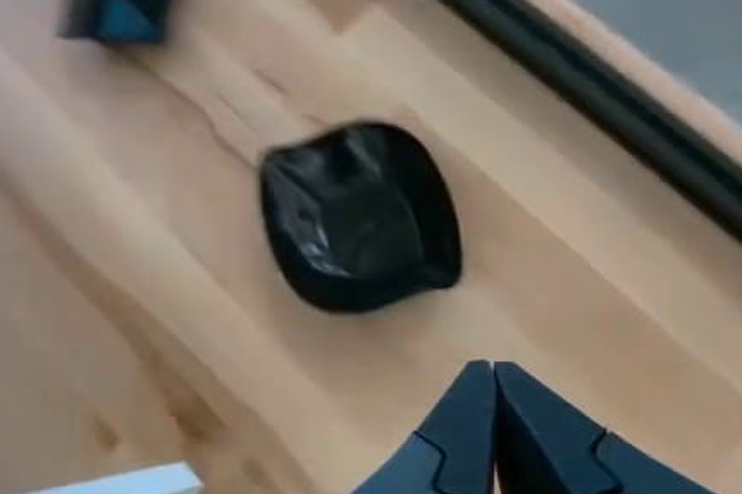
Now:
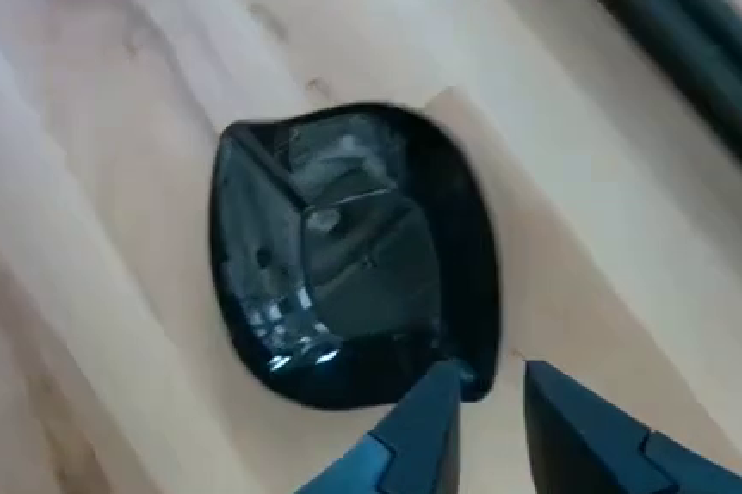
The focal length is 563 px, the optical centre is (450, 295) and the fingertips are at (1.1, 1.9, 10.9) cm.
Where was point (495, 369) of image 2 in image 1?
[460, 272]
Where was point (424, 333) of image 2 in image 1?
[414, 263]
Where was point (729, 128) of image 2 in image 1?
[594, 114]
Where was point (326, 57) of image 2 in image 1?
[310, 98]
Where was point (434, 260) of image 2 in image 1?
[413, 218]
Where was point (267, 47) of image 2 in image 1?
[272, 97]
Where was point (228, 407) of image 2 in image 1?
[289, 339]
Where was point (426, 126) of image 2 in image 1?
[395, 132]
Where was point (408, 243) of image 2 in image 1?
[395, 212]
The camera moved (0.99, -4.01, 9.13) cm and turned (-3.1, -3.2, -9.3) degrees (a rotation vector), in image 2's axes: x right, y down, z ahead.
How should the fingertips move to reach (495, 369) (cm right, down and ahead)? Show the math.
Match in image 1: (460, 272)
Lens distortion: small
With the camera's turn undone = (460, 272) rotated by (3.1, 3.2, 9.3) degrees = (498, 246)
Shift in y = 246 - 369 = -123 px
Pixels from centre = 246 - 295 = -49 px
Depth = (focal length * move down - pixels from centre * move ahead) / shift = (563 * (-4.01) - (-49) * 9.13) / (-123) = (-2257.63 - (-447.37)) / (-123) = -1810.26 / (-123) = 14.7 cm
Right of the camera = (x - centre x) * depth / focal length = (495 - 450) * 14.7 / 563 = 1.2 cm
Down from the camera = (y - centre y) * depth / focal length = (369 - 295) * 14.7 / 563 = 1.9 cm
Offset = (right, down, depth) - fingertips = (1.2, 1.9, 14.7) - (1.1, 1.9, 10.9) = (0.1, 0.0, 3.8) cm
Between the fingers? no
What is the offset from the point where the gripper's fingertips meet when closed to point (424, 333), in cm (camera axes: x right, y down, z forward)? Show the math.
Match in image 1: (414, 263)
Lens distortion: small
With the camera's turn undone = (414, 263) rotated by (3.1, 3.2, 9.3) degrees = (453, 230)
Shift in y = 230 - 333 = -103 px
Pixels from centre = 230 - 295 = -65 px
Depth = (focal length * move down - pixels from centre * move ahead) / shift = (563 * (-4.01) - (-65) * 9.13) / (-103) = (-2257.63 - (-593.45)) / (-103) = -1664.18 / (-103) = 16.2 cm
Right of the camera = (x - centre x) * depth / focal length = (424 - 450) * 16.2 / 563 = -0.7 cm
Down from the camera = (y - centre y) * depth / focal length = (333 - 295) * 16.2 / 563 = 1.1 cm
Offset = (right, down, depth) - fingertips = (-0.7, 1.1, 16.2) - (1.1, 1.9, 10.9) = (-1.8, -0.8, 5.3) cm
Between the fingers? no
